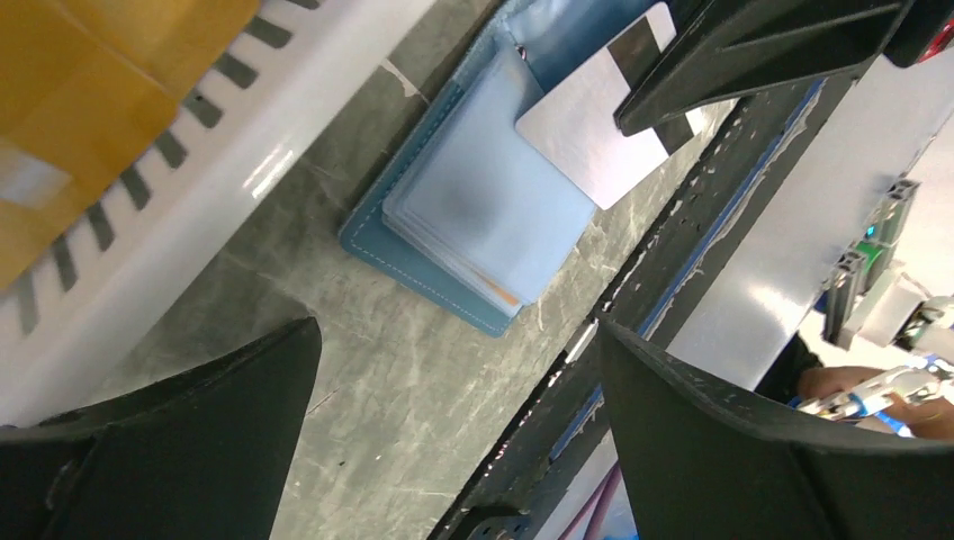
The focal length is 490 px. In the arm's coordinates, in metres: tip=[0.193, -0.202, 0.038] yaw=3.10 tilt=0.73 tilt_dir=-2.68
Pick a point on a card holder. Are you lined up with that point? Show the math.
Card holder: pixel (484, 215)
Where the gripper would land if it went straight down: (405, 286)
Gap right in the picture ≈ 0.027 m
Gap up in the picture ≈ 0.023 m
Picture right, in the arm's axes = (cos(yaw), sin(yaw)) = (cos(3.10), sin(3.10)) = (-0.999, 0.042)
Picture up, in the arm's axes = (-sin(yaw), cos(yaw)) = (-0.042, -0.999)
Move = gap right * picture right + gap up * picture up = 0.027 * (-0.999, 0.042) + 0.023 * (-0.042, -0.999) = (-0.028, -0.022) m
Goal = tip + move = (0.193, -0.202) + (-0.028, -0.022) = (0.165, -0.224) m
Distance to move = sqrt((-0.028)^2 + (-0.022)^2) = 0.036 m
Lined up (within 0.02 m)? 0.036 >= 0.02, so no
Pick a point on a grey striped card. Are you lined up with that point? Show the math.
Grey striped card: pixel (574, 128)
Where the gripper would land if it went straight down: (405, 286)
Gap right in the picture ≈ 0.062 m
Gap up in the picture ≈ 0.048 m
Picture right, in the arm's axes = (cos(yaw), sin(yaw)) = (cos(3.10), sin(3.10)) = (-0.999, 0.042)
Picture up, in the arm's axes = (-sin(yaw), cos(yaw)) = (-0.042, -0.999)
Move = gap right * picture right + gap up * picture up = 0.062 * (-0.999, 0.042) + 0.048 * (-0.042, -0.999) = (-0.064, -0.045) m
Goal = tip + move = (0.193, -0.202) + (-0.064, -0.045) = (0.129, -0.247) m
Distance to move = sqrt((-0.064)^2 + (-0.045)^2) = 0.078 m
Lined up (within 0.02 m)? 0.078 >= 0.02, so no
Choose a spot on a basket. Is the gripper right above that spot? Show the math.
Basket: pixel (236, 135)
Where the gripper would land if it went straight down: (405, 286)
Gap right in the picture ≈ -0.050 m
Gap up in the picture ≈ 0.070 m
Picture right, in the arm's axes = (cos(yaw), sin(yaw)) = (cos(3.10), sin(3.10)) = (-0.999, 0.042)
Picture up, in the arm's axes = (-sin(yaw), cos(yaw)) = (-0.042, -0.999)
Move = gap right * picture right + gap up * picture up = -0.050 * (-0.999, 0.042) + 0.070 * (-0.042, -0.999) = (0.047, -0.072) m
Goal = tip + move = (0.193, -0.202) + (0.047, -0.072) = (0.240, -0.274) m
Distance to move = sqrt(0.047^2 + (-0.072)^2) = 0.086 m
Lined up (within 0.02 m)? 0.086 >= 0.02, so no
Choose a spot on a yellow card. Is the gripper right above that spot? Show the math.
Yellow card: pixel (102, 79)
Where the gripper would land if it went straight down: (405, 286)
Gap right in the picture ≈ -0.064 m
Gap up in the picture ≈ 0.078 m
Picture right, in the arm's axes = (cos(yaw), sin(yaw)) = (cos(3.10), sin(3.10)) = (-0.999, 0.042)
Picture up, in the arm's axes = (-sin(yaw), cos(yaw)) = (-0.042, -0.999)
Move = gap right * picture right + gap up * picture up = -0.064 * (-0.999, 0.042) + 0.078 * (-0.042, -0.999) = (0.061, -0.081) m
Goal = tip + move = (0.193, -0.202) + (0.061, -0.081) = (0.254, -0.283) m
Distance to move = sqrt(0.061^2 + (-0.081)^2) = 0.101 m
Lined up (within 0.02 m)? 0.101 >= 0.02, so no
